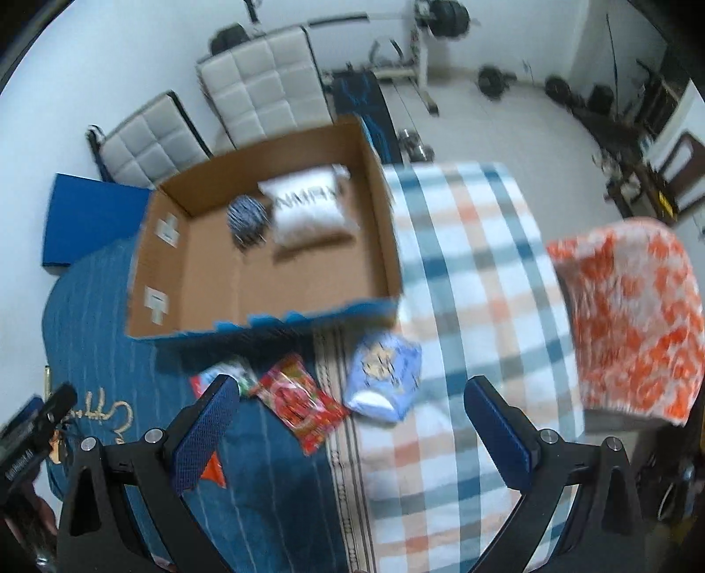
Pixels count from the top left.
How much distance separates the camera from the light blue pouch at (383, 375)?
[A] 0.30 metres [B] 0.52 metres
A
Guess how far the spot at pixel (158, 232) is from the lens.
[A] 0.74 metres [B] 0.35 metres [C] 0.51 metres [D] 0.24 metres
B
Report the depth value at the spot at pixel (194, 423).
[A] 0.15 metres [B] 0.07 metres
B
Work out how far the white pillow at (310, 211) is from the camera's viewpoint.
[A] 0.05 metres [B] 0.18 metres [C] 0.33 metres [D] 0.10 metres
C
How far does the camera sit from the blue-white yarn ball at (247, 217)?
[A] 0.60 metres [B] 0.22 metres [C] 1.00 metres [D] 0.36 metres
D
Compare the depth of the spot at pixel (422, 119) and the red snack packet at (299, 403). Which is farther?
[A] the spot at pixel (422, 119) [B] the red snack packet at (299, 403)
A
What's the straight distance from the plaid blanket at (466, 273) over to the light blue pouch at (383, 375)?
[A] 0.08 metres [B] 0.04 metres [C] 0.02 metres [D] 0.18 metres
D
The plaid blanket at (466, 273) is how far from the camera?
[A] 0.09 metres [B] 0.34 metres [C] 0.18 metres [D] 0.05 metres
B
